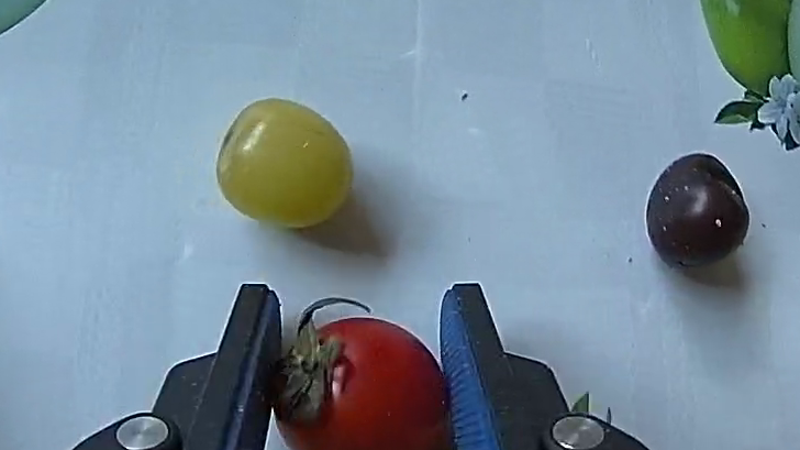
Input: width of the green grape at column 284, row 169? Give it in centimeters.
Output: About 2.5 centimeters.
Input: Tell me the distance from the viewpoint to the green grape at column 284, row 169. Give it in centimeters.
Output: About 12.2 centimeters.
